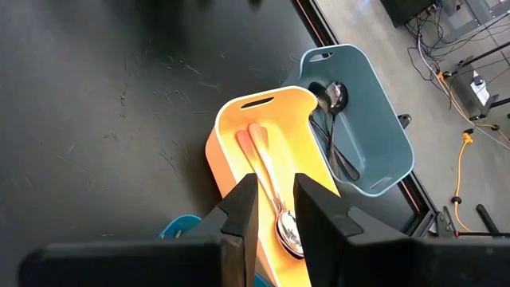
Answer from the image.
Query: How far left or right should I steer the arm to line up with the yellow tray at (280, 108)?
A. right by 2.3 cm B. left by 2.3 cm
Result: A.
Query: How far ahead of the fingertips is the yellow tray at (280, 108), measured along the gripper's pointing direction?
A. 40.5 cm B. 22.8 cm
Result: B.
